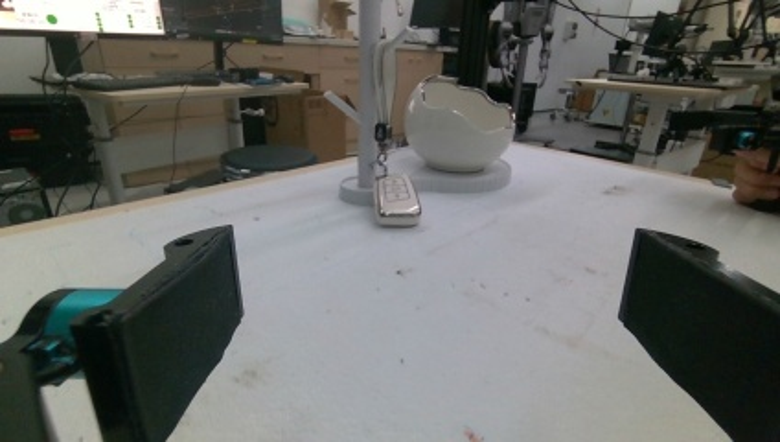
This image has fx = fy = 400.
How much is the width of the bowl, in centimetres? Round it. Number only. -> 12
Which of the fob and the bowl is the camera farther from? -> bowl
